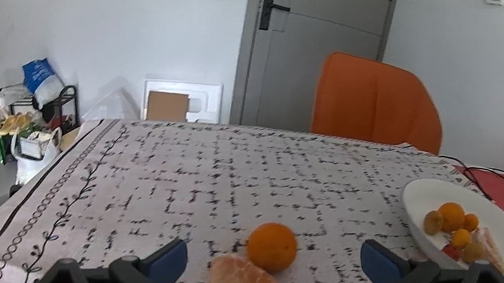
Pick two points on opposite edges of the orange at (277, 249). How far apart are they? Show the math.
Actual size ≈ 4.1 cm
Opposite edges: (250, 235), (294, 258)
Size in the image = sqrt((294 - 250)^2 + (258 - 235)^2) = 50 px
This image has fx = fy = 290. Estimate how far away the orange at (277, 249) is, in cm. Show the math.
Depth = focal length * actual size / size in the image = 290 * 4.1 / 50 = 23.8 cm
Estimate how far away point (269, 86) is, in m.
1.686
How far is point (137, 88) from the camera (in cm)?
155.0
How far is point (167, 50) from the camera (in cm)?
148.2
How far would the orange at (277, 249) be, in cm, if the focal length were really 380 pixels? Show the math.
Depth = focal length * actual size / size in the image = 380 * 4.1 / 50 = 31.2 cm
